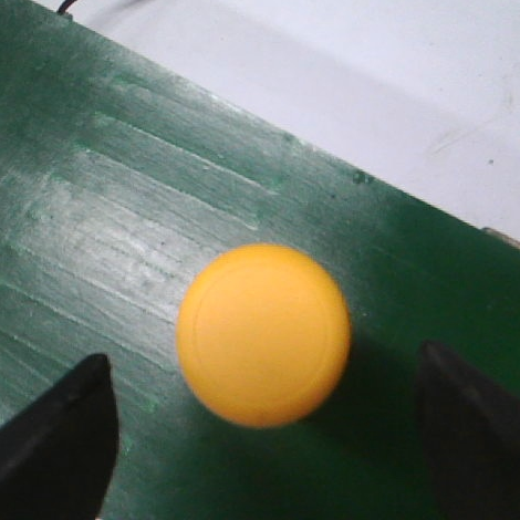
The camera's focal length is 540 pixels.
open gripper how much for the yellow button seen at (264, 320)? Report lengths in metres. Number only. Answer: 0.038
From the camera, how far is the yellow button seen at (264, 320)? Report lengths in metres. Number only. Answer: 0.117
